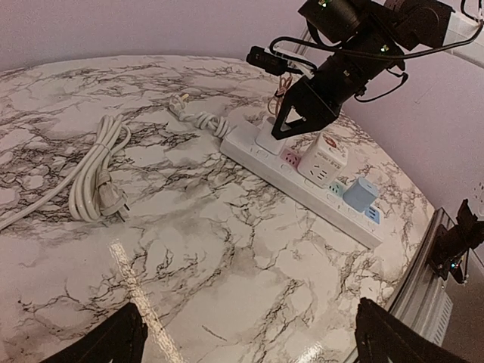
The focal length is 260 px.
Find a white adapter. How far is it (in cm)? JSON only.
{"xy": [325, 158], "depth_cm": 35.8}
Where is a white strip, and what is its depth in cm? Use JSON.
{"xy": [163, 339], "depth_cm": 19.8}
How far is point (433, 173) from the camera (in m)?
0.624
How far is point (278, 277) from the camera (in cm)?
28.9
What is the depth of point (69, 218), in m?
0.233
